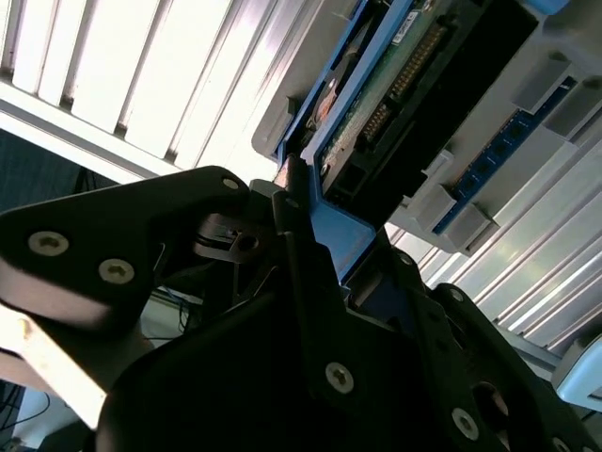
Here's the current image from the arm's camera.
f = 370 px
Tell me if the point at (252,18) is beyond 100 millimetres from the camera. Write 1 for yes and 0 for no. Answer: 1
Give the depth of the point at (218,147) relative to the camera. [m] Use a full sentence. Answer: The point at (218,147) appears at a camera distance of 0.285 metres.
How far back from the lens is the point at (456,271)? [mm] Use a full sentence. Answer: From the viewpoint of this photo, the point at (456,271) is 352 millimetres away.
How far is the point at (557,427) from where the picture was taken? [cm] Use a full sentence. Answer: Seen from the camera, the point at (557,427) lies at a depth of 8.1 centimetres.
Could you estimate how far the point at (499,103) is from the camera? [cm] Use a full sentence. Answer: The camera sees the point at (499,103) at a depth of 26.2 centimetres.
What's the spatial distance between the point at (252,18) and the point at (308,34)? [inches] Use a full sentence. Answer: Measured point to point, the point at (252,18) and the point at (308,34) are 1.5 inches apart.
